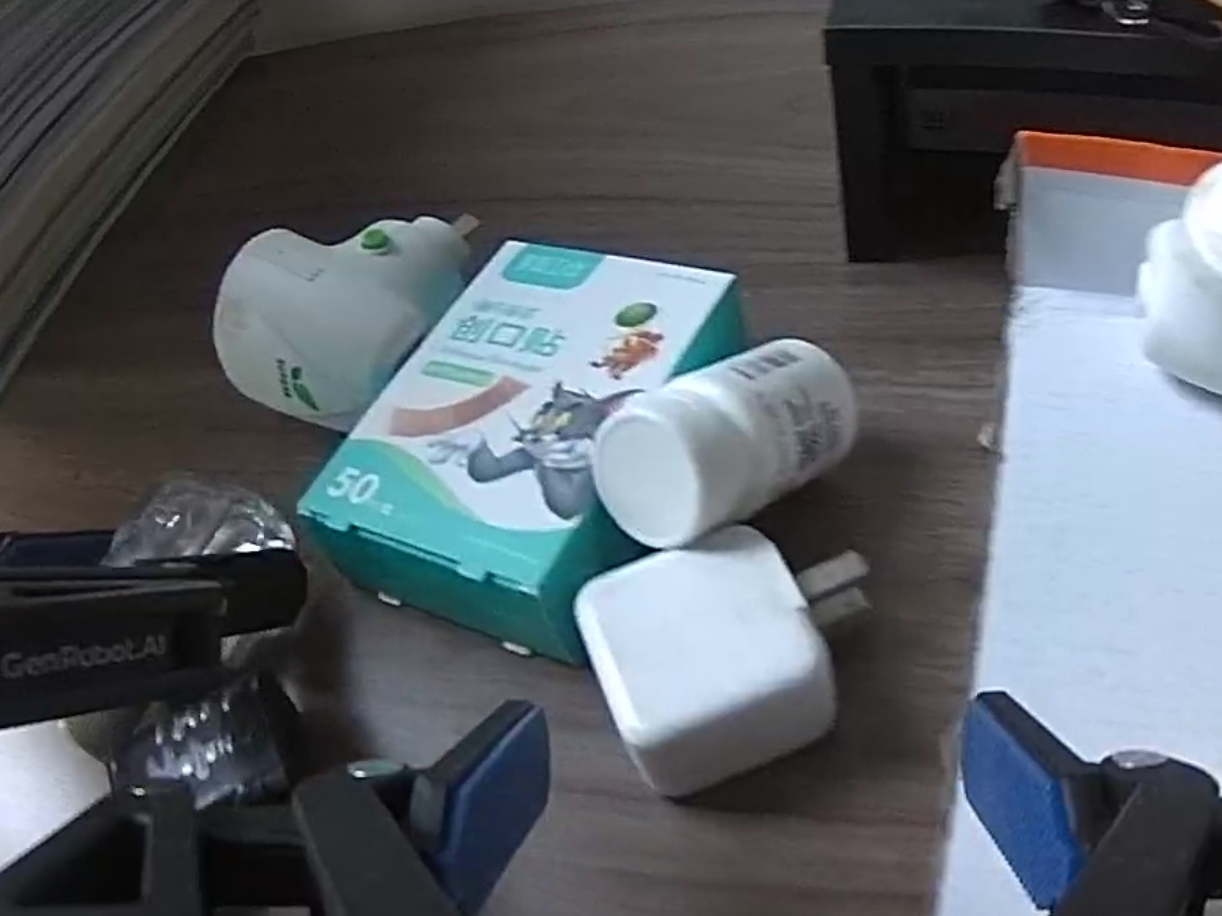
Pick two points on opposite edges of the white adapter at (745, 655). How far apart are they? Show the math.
Physical size ≈ 4.4 cm
Opposite edges: (699, 541), (785, 753)
Apparent size = √((785 − 699)² + (753 − 541)²) = 229 px
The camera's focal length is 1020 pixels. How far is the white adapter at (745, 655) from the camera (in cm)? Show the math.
Distance = focal length × physical size / apparent size = 1020 × 4.4 / 229 = 19.6 cm
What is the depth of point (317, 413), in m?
0.249
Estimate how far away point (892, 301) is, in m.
0.279
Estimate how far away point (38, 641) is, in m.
0.121
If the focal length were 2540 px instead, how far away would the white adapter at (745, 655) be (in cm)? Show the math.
Distance = focal length × physical size / apparent size = 2540 × 4.4 / 229 = 48.8 cm
